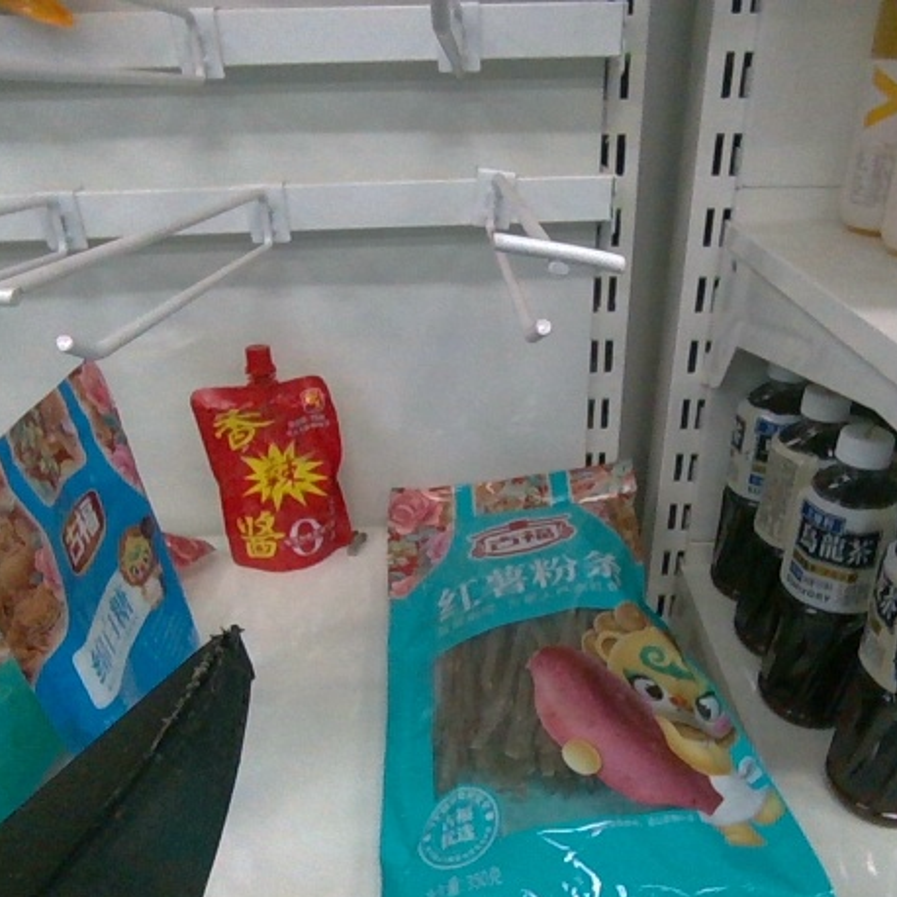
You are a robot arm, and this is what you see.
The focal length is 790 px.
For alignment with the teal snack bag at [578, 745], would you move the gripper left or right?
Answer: I'm going with right.
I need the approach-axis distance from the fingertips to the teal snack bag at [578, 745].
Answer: Around 19.7 cm forward.
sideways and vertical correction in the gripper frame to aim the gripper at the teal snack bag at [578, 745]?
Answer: Go 3.4 cm right and 24.1 cm down.
